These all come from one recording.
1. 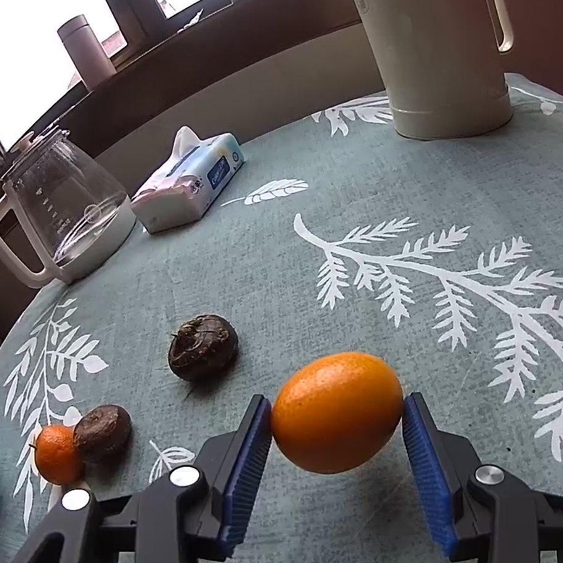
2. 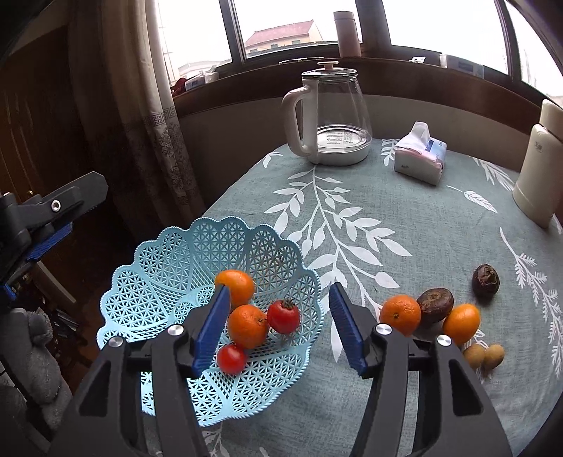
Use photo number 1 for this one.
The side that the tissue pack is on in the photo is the left.
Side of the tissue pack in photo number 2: right.
